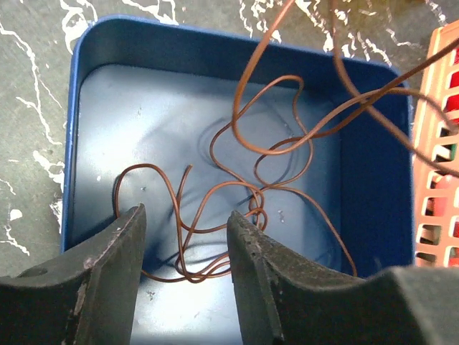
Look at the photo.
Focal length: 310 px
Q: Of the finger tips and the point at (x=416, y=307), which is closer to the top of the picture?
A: The finger tips.
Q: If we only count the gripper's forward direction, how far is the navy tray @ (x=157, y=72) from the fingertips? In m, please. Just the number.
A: 0.09
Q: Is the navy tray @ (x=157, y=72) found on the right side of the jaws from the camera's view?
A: No.
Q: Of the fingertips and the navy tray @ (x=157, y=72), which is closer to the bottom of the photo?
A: The fingertips.
